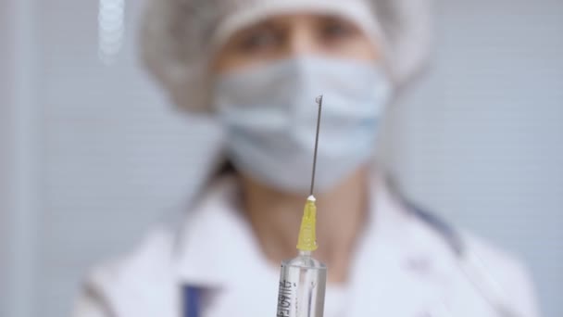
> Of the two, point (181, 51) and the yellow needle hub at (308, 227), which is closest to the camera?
The yellow needle hub at (308, 227).
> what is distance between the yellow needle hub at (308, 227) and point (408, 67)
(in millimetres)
~381 millimetres.
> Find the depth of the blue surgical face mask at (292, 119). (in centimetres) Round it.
~67 centimetres.
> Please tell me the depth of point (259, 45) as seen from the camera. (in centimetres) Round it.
~69 centimetres.
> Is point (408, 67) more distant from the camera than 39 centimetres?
Yes.
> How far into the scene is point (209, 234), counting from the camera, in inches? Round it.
~27 inches.
